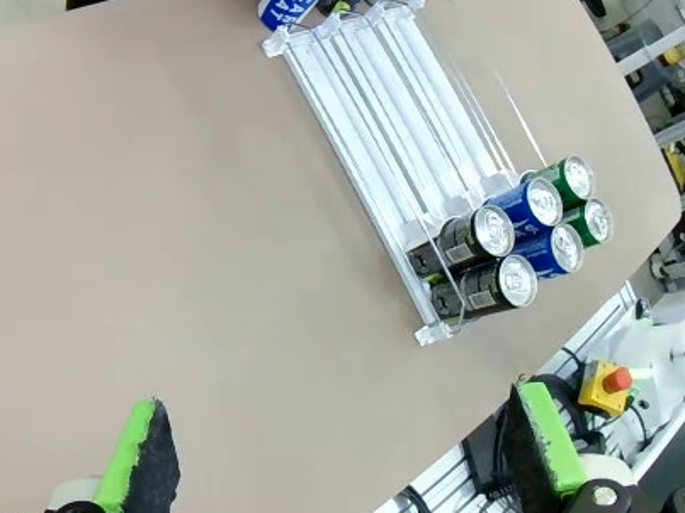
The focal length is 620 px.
Which is farther away in this picture, the spot at column 451, row 87 or the table @ column 90, row 243?
Answer: Between the spot at column 451, row 87 and the table @ column 90, row 243, the greater distance from the camera belongs to the spot at column 451, row 87.
Which is farther away in this picture, the spot at column 410, row 403 or the spot at column 201, row 367?
Answer: Between the spot at column 410, row 403 and the spot at column 201, row 367, the greater distance from the camera belongs to the spot at column 410, row 403.
Is the camera more than 200mm away from the spot at column 277, row 308?
Answer: yes
